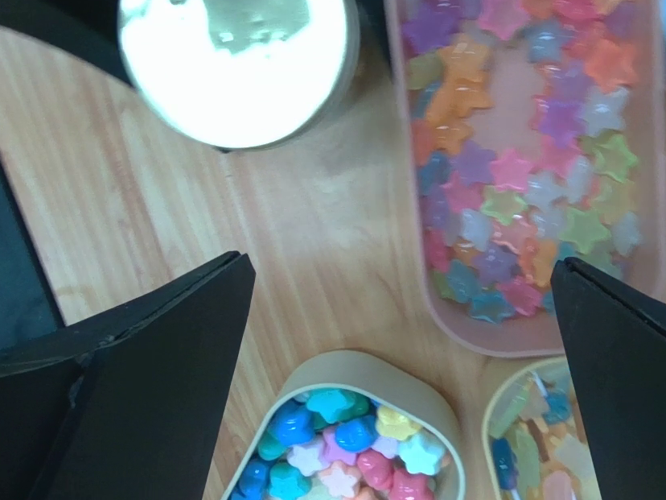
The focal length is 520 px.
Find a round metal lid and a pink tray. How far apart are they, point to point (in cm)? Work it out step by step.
Round metal lid: pixel (239, 21), depth: about 17.7 cm
Pink tray: pixel (525, 336), depth: about 24.4 cm
Gap across the image: about 16.8 cm
Depth gap = 24.4 - 17.7 = 6.7 cm
Straight-line distance = sqrt(gap across the image^2 + depth gap^2) = sqrt(16.8^2 + 6.7^2) = 18.1 cm
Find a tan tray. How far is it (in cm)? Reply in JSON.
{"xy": [354, 371], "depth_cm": 24.7}
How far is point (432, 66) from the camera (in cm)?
22.8
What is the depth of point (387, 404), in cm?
23.2
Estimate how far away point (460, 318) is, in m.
0.25
